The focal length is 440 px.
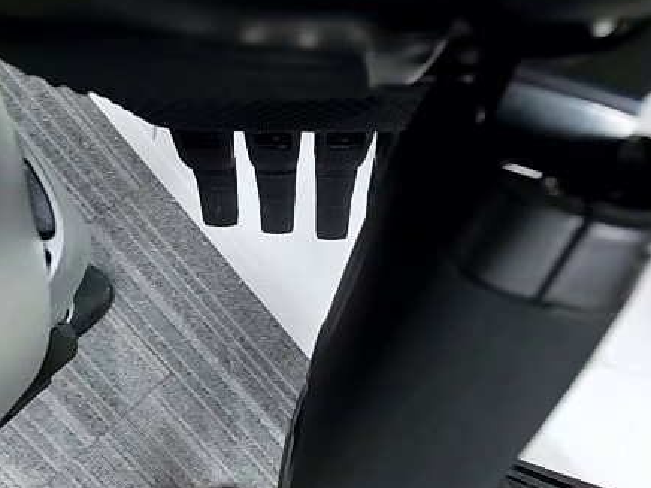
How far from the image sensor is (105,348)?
542 millimetres

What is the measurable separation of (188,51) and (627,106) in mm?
47

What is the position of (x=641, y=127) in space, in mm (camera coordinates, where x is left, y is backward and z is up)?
(-92, -137, 34)

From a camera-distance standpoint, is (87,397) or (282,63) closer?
(282,63)

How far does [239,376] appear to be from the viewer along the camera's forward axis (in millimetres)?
591

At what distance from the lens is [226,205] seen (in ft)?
0.46

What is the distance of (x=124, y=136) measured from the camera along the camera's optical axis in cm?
58.3

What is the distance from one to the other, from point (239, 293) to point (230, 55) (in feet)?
1.88

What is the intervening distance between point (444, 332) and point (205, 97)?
0.04 metres

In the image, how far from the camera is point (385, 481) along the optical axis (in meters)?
0.06

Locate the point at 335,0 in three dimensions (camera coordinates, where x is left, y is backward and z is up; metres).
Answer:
(-0.001, -0.046, 0.024)

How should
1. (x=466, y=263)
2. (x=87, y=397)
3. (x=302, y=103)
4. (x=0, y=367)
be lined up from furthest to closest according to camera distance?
(x=87, y=397) → (x=0, y=367) → (x=302, y=103) → (x=466, y=263)

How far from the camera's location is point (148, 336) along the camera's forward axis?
561mm

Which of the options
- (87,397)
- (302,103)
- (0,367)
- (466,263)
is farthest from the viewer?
(87,397)

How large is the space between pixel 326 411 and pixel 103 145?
0.61m

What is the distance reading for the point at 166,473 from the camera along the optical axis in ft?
1.78

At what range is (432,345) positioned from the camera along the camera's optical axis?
0.05 metres

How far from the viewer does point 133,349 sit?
553 millimetres

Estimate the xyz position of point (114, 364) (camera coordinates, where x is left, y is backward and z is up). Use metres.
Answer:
(0.265, -0.543, -0.152)

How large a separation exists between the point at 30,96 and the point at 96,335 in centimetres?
31.3

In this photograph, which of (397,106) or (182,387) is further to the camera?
(182,387)

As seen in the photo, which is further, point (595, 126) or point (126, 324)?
point (126, 324)

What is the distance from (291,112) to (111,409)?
57.6cm
